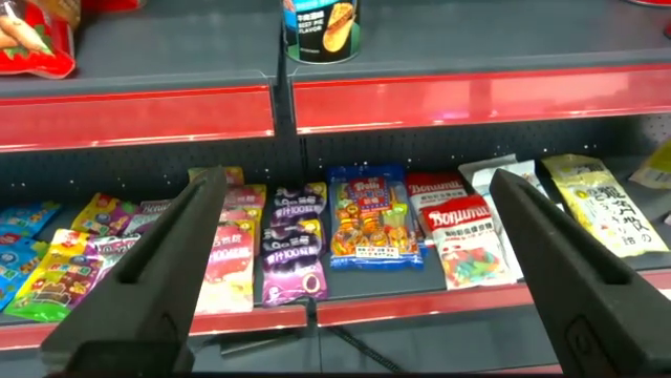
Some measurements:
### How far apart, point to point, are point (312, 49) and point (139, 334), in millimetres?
248 mm

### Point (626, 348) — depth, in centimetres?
6.9 cm

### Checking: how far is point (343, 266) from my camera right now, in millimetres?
589 mm

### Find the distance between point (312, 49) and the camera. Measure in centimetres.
27.1 cm

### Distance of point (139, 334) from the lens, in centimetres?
7.0 cm

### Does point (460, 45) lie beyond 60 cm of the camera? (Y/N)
N

